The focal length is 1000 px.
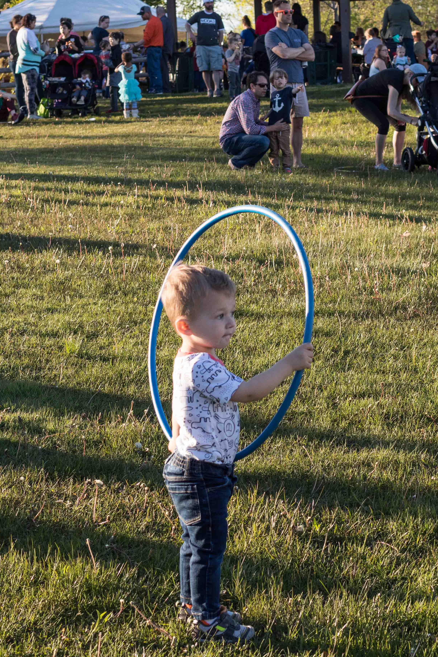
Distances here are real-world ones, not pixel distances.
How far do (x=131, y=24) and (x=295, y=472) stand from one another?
1049 inches

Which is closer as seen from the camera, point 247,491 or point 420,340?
point 247,491

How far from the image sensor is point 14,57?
21674 mm

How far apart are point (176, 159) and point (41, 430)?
31.0 feet

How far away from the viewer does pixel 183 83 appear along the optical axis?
23860mm

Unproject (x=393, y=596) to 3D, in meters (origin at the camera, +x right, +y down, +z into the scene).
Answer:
(0.62, 0.95, 3.53)

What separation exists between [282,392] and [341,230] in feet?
11.8

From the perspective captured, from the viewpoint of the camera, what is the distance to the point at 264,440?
390 cm

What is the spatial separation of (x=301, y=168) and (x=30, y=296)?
6195 mm

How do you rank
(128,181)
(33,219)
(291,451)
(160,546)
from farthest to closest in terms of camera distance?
(128,181), (33,219), (291,451), (160,546)

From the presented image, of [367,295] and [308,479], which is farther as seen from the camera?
[367,295]

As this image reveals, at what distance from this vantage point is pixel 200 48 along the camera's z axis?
2032 centimetres

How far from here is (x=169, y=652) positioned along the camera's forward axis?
3.28 metres

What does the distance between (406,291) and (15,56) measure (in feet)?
53.5

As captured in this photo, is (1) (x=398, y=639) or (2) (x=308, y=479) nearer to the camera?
(1) (x=398, y=639)

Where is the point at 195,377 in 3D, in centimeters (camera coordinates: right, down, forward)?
(-8, 16, 333)

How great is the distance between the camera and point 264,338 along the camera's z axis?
6.35 metres

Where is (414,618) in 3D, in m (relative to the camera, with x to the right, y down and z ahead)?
(0.67, 0.99, 3.41)

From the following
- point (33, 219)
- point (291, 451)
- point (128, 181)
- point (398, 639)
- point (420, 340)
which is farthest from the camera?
point (128, 181)

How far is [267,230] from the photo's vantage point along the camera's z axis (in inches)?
368

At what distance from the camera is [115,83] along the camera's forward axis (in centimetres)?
2169

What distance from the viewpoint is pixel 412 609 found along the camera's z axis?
3.44 meters

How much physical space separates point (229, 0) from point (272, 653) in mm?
60030
